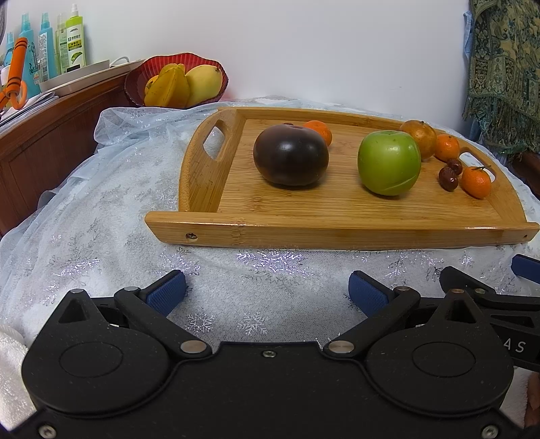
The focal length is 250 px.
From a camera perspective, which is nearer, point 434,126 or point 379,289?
point 379,289

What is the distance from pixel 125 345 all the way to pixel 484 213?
31.4cm

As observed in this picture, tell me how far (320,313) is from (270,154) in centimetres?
12.5

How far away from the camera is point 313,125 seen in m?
0.27

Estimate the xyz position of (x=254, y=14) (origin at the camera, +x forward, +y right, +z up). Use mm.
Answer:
(479, -34, 491)

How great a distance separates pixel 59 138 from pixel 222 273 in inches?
13.71

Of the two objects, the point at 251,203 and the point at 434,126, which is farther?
the point at 434,126

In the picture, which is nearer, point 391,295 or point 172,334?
point 172,334

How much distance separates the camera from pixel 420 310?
0.08 meters

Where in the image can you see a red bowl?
[135,84]

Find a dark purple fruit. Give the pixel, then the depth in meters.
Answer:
[291,154], 0.194 meters

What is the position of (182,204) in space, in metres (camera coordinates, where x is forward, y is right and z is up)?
(0.170, -0.061, 0.006)

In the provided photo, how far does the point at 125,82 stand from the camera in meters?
0.41

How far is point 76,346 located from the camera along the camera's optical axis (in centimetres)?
4.7

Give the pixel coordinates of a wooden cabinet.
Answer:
(51, 142)

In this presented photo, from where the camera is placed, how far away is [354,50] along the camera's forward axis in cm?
53.1

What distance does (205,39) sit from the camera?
518 mm

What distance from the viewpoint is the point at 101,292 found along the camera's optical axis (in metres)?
0.14

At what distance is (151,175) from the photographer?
0.25 meters

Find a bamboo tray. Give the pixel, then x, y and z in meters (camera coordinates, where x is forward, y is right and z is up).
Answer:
[338,233], at (0.158, 0.044, -0.013)

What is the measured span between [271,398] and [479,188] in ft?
0.97

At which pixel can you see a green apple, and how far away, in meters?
(389,163), 0.183 meters
